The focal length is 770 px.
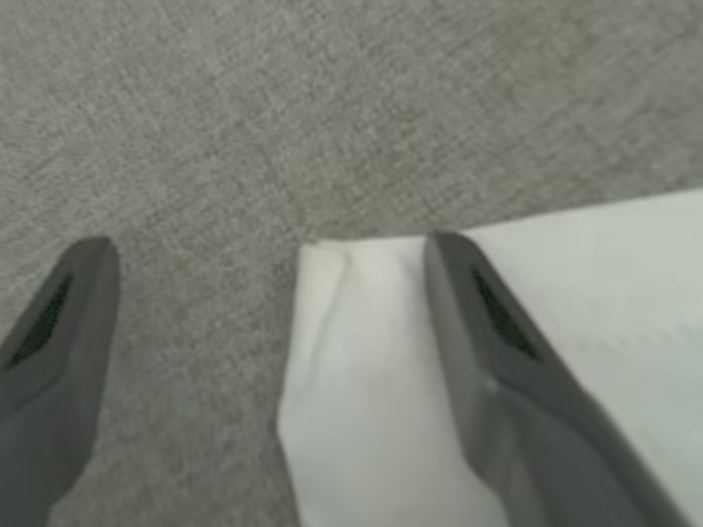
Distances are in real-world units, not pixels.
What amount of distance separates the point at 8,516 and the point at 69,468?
0.012 m

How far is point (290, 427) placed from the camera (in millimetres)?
96

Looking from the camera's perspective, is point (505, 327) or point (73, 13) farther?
point (73, 13)

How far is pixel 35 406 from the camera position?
78 mm

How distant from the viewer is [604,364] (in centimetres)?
9.3

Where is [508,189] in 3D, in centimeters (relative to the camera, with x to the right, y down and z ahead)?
(2.0, -0.9, 9.9)

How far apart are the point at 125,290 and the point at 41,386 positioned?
24 mm

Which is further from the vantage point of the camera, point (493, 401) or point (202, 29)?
point (202, 29)

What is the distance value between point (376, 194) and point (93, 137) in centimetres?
4.2

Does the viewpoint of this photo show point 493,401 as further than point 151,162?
No

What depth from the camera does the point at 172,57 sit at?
109mm

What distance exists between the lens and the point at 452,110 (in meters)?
0.102

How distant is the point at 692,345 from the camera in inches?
3.64

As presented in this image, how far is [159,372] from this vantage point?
99mm

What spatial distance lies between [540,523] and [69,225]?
2.78 inches

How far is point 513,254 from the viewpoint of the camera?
9.7 cm

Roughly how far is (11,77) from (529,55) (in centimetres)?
7.7

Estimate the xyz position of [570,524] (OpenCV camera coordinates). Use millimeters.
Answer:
(19, 23, 70)

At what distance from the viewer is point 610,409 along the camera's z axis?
9.2 centimetres

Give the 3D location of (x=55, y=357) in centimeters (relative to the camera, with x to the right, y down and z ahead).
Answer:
(-3.2, 1.0, 8.3)
